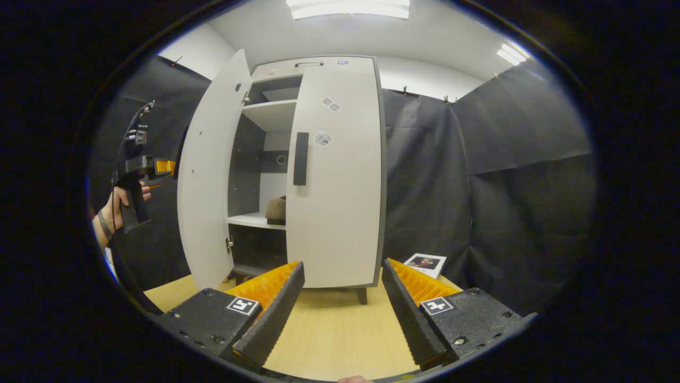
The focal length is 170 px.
From where the camera is, is point (394, 122) the more distant one compared to the whole shoe cabinet? Answer yes or no.
Yes

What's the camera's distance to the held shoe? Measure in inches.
Held shoe not visible

